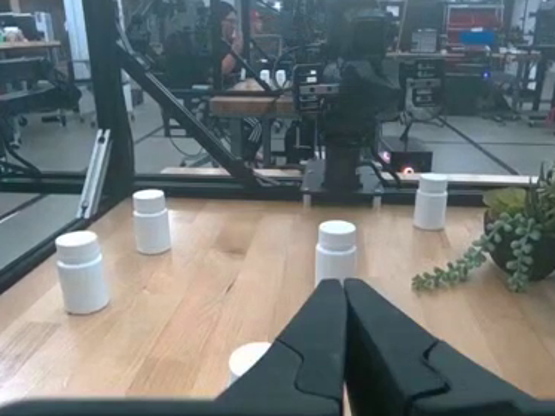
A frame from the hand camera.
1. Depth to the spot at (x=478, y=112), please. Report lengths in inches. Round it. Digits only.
158
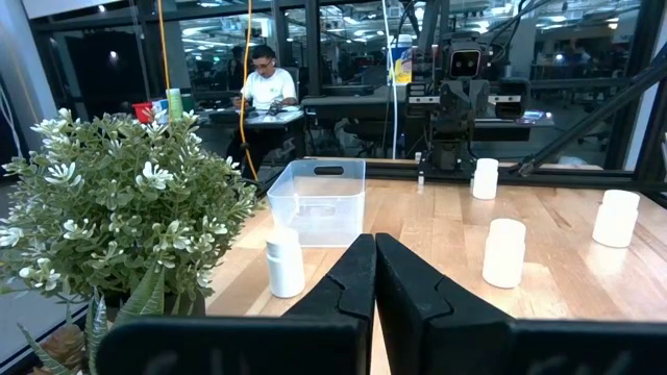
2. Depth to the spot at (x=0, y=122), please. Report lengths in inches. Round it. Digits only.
95
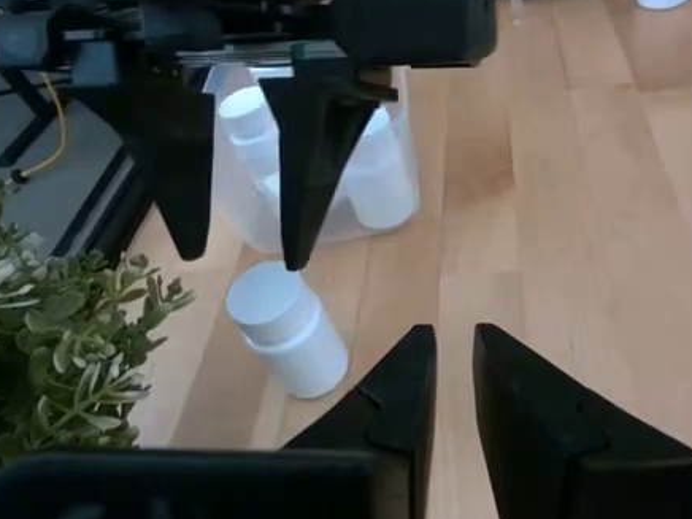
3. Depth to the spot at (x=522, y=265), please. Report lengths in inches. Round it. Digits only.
11
